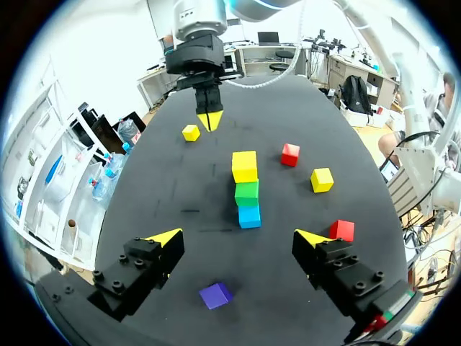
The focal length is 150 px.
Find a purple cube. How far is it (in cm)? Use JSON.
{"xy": [217, 295], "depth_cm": 14.7}
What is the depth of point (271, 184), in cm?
26.5
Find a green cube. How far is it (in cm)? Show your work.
Pixel: (247, 191)
Edges: (246, 182), (246, 206)
Size in pixels = 206 - 182 = 24 px
Physical size: about 3.3 cm
Distance from the camera = focal length * physical size / size in pixels = 150 * 3.3 / 24 = 20.6 cm
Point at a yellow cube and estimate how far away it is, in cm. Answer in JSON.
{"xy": [322, 182], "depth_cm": 21.8}
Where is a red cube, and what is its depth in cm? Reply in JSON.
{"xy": [290, 153], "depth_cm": 26.2}
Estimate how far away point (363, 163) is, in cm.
25.7
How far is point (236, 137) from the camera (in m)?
0.35
